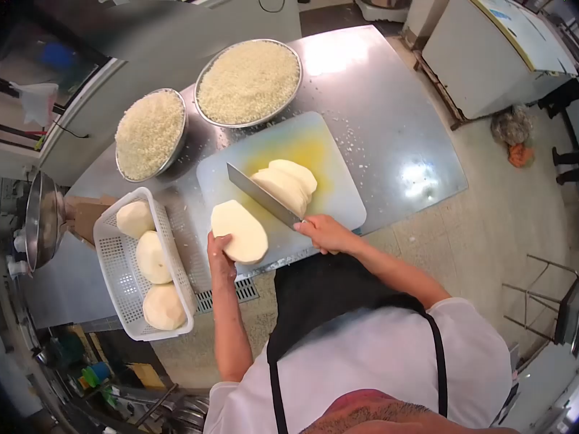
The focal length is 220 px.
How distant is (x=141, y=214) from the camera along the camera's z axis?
570 millimetres

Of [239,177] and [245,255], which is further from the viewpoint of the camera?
[239,177]

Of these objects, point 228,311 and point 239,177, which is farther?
point 239,177

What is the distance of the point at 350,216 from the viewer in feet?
1.800

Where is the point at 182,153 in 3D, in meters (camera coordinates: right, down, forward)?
(-0.355, -0.209, 0.658)

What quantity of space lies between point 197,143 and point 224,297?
19.28 inches

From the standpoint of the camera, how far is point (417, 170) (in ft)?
1.836

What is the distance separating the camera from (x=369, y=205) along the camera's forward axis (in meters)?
0.578

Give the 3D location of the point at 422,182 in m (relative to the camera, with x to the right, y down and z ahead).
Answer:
(0.383, -0.099, 0.557)

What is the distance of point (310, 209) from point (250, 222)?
156 mm

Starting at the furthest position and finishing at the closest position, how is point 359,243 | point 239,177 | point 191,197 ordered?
1. point 191,197
2. point 239,177
3. point 359,243

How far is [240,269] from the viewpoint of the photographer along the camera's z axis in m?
0.606

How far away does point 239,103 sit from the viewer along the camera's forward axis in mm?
496

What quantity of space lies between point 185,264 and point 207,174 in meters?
0.296

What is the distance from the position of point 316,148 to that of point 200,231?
1.358ft

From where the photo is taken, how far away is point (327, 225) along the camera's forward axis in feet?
1.487

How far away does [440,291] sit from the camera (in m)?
0.333

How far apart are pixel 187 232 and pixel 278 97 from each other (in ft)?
1.561

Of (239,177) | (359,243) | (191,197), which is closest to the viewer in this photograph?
(359,243)

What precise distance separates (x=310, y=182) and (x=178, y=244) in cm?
45.9

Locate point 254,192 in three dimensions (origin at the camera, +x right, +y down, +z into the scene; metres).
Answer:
(-0.090, -0.061, 0.565)

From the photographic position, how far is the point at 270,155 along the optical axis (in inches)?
22.60
